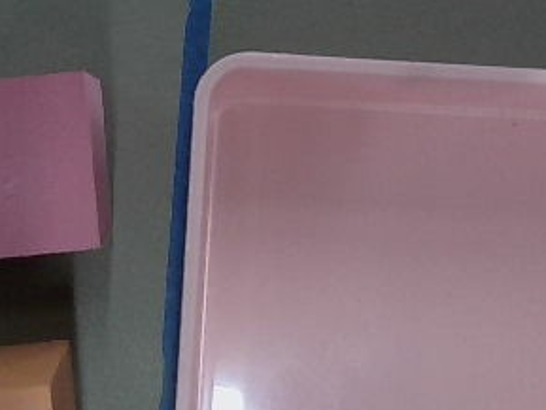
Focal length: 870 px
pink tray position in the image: (480, 325)
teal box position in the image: Not in frame
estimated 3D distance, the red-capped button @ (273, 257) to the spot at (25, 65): No red-capped button visible
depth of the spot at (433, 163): 0.359 m
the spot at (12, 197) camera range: 0.284 m
